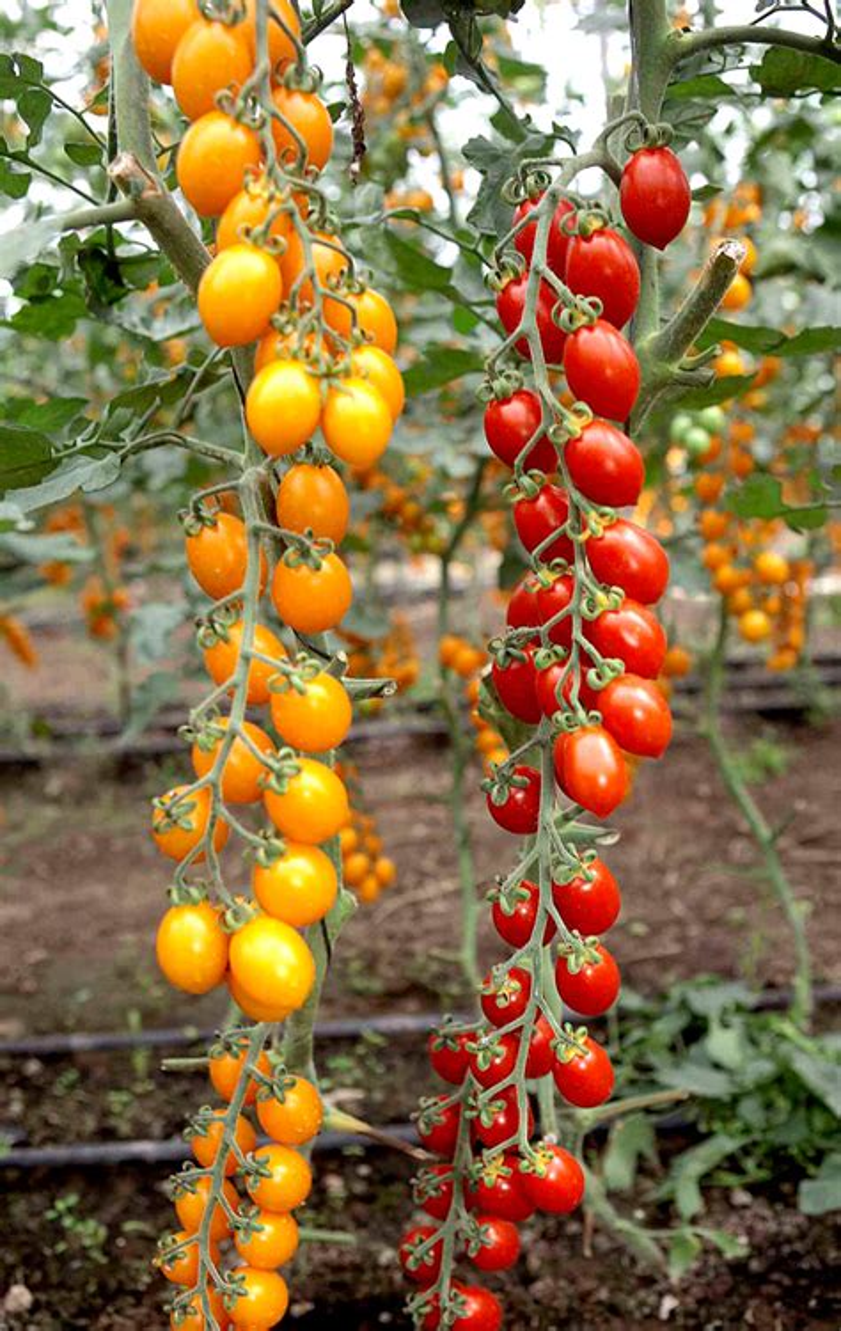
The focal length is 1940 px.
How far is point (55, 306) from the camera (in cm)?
92.9
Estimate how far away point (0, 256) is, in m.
0.664
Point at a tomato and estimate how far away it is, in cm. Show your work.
Pixel: (655, 196)
Edge pixels: (650, 148), (659, 249)
Size in the image = √((659 - 650)² + (249 - 148)²) = 101 px
Actual size ≈ 3.7 cm
Distance from the camera = focal length × actual size / size in the image = 1940 × 3.7 / 101 = 71.1 cm
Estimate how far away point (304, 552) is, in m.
0.654
